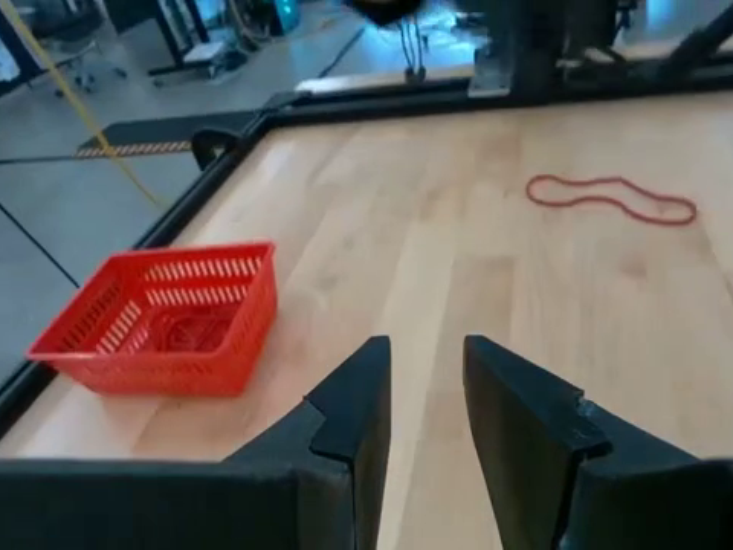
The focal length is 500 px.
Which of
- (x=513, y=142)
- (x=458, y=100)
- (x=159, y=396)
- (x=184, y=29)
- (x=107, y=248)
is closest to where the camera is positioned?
(x=159, y=396)

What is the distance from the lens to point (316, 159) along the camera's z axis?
0.60m

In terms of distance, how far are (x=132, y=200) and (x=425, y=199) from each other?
2.59m

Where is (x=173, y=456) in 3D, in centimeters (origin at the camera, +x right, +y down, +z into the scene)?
(-12.3, 11.5, 31.6)

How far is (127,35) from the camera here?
15.944 ft

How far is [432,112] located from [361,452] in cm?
61.2

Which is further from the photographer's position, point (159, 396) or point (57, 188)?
point (57, 188)

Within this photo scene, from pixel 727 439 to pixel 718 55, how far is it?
0.50 m

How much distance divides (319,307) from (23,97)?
595.7 cm

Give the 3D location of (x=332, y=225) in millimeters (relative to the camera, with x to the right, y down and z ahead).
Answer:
(-33, -48, 481)

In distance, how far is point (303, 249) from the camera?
0.46 meters

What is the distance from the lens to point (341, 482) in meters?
0.05

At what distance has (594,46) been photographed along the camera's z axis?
0.60 metres

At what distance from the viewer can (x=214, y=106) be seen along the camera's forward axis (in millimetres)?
3531

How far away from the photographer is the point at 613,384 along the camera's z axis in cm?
28.6

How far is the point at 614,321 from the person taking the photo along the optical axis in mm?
320

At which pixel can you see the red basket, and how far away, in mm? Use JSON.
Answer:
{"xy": [164, 318], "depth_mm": 421}

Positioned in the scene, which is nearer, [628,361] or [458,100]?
[628,361]
